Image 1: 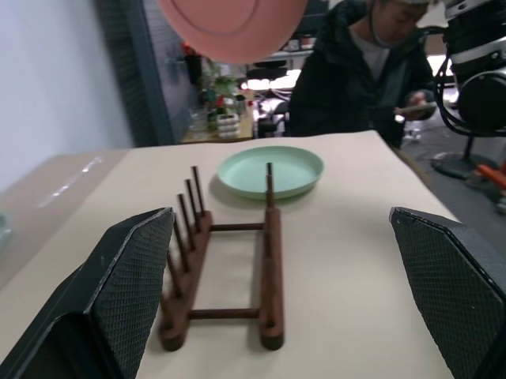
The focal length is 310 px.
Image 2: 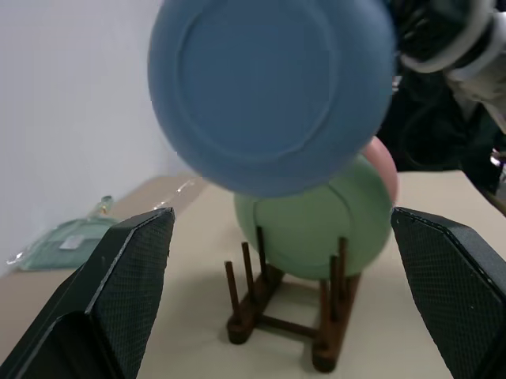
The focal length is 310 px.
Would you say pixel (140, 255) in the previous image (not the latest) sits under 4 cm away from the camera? no
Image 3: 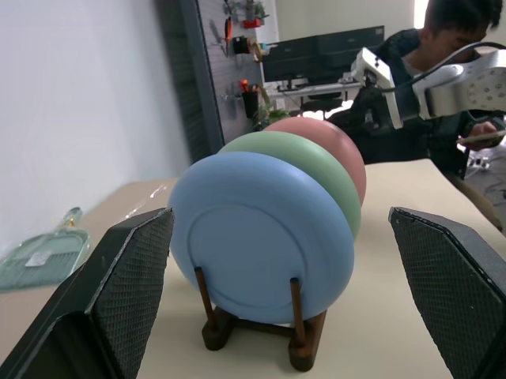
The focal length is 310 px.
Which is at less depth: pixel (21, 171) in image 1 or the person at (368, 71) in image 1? Pixel (21, 171) in image 1, by the look of it.
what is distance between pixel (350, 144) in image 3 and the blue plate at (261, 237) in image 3 Looks like 19.2 cm.
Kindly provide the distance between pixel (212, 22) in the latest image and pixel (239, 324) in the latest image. Just about 108.5 cm.
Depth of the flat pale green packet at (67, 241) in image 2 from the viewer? 54.5 cm.
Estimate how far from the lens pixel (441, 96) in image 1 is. Pixel (441, 96) in image 1 sits about 40.8 cm away.
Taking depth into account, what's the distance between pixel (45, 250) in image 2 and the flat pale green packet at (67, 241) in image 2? About 3.7 cm.
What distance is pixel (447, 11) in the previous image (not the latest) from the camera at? Maybe 20.6 cm.
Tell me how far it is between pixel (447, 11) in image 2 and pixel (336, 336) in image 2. They're about 28.2 cm apart.
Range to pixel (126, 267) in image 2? Around 6.9 cm.
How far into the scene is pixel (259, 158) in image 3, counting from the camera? Looks like 24.7 cm.
